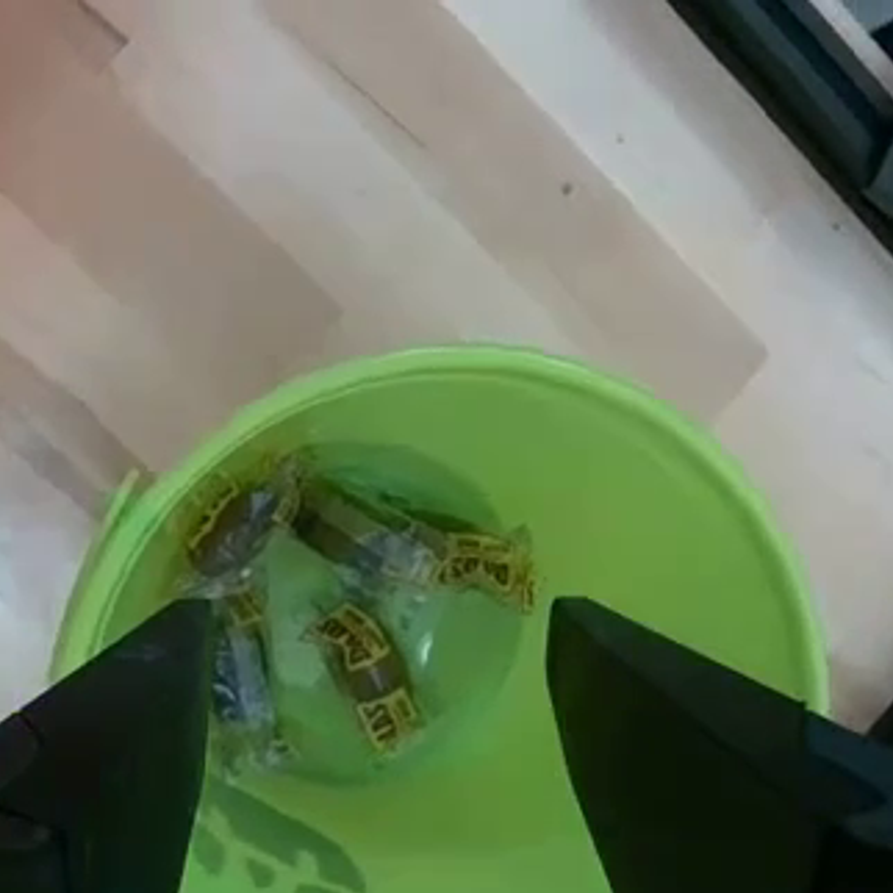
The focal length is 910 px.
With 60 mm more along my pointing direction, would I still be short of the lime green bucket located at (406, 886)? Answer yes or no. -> Yes
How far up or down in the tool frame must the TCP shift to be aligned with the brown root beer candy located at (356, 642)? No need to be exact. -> Down: 0.08 m
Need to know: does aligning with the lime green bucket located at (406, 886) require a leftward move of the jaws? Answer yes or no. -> No
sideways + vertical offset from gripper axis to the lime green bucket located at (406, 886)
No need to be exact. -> Right: 0.01 m; down: 0.12 m
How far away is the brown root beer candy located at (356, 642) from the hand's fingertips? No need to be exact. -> 0.16 m
